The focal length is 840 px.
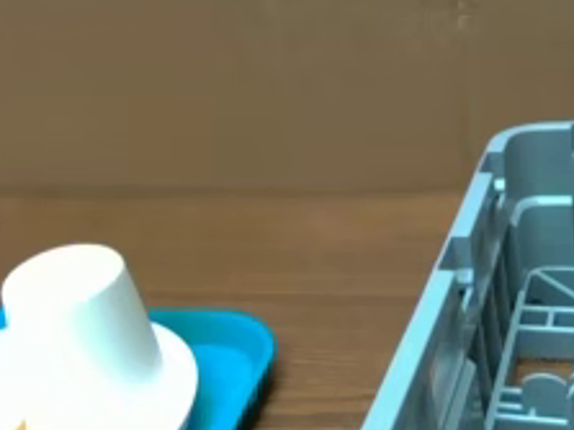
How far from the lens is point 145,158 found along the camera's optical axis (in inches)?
28.64

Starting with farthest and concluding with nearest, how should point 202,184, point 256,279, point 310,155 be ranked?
point 202,184, point 310,155, point 256,279

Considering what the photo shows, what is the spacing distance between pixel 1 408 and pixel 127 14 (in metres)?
0.352

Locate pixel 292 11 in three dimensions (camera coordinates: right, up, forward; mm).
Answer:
(5, 150, 623)

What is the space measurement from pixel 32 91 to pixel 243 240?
0.252 meters

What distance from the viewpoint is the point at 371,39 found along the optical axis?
0.609 m

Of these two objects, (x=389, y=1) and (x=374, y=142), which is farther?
(x=374, y=142)

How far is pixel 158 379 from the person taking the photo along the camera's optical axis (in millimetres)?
414

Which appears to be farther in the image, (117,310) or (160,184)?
(160,184)

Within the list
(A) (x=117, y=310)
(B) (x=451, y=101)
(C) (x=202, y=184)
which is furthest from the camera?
(C) (x=202, y=184)

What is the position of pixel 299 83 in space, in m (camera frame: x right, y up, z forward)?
(0.012, 0.101, 0.645)

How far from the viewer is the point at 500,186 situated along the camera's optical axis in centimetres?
42.1

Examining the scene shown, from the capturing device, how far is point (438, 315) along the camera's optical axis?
0.946 feet

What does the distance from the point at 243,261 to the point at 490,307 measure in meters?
0.243

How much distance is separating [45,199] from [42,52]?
13.5cm

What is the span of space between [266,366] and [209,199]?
291 millimetres

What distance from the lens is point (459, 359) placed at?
0.316m

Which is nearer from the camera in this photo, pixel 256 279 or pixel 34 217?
pixel 256 279

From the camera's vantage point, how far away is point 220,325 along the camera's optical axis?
47.9 cm

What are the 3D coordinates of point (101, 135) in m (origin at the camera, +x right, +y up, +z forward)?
(-0.156, 0.068, 0.733)

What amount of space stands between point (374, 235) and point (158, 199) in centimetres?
22.2

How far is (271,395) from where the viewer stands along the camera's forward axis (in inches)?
17.22

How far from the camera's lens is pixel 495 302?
39.7 centimetres
